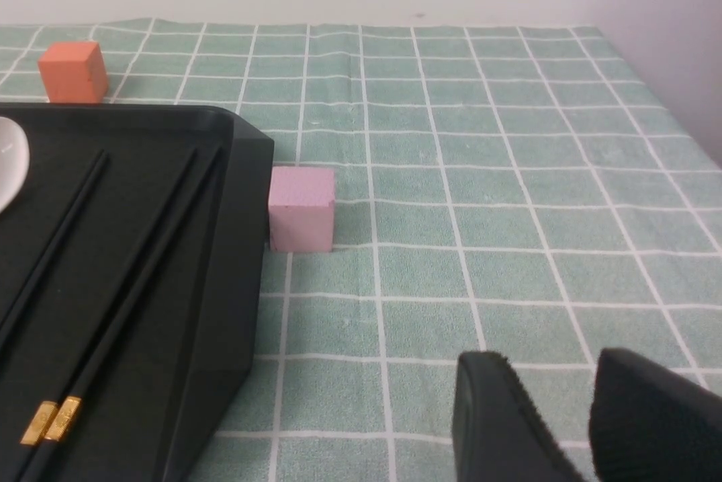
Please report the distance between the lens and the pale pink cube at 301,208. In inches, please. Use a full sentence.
The pale pink cube at 301,208 is at a depth of 13 inches.
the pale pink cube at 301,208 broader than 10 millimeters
Yes.
